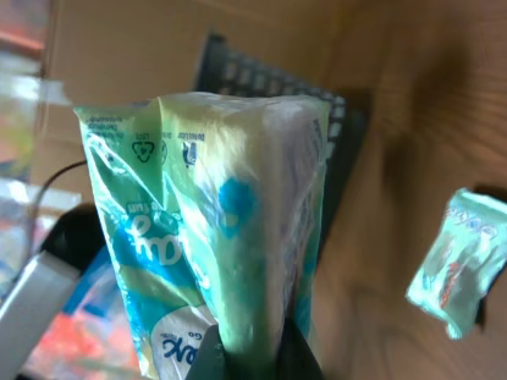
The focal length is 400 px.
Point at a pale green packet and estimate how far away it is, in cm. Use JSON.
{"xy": [473, 246], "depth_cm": 32.8}
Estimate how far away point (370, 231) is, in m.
0.544
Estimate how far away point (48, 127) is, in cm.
93.0
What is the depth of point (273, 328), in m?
0.081
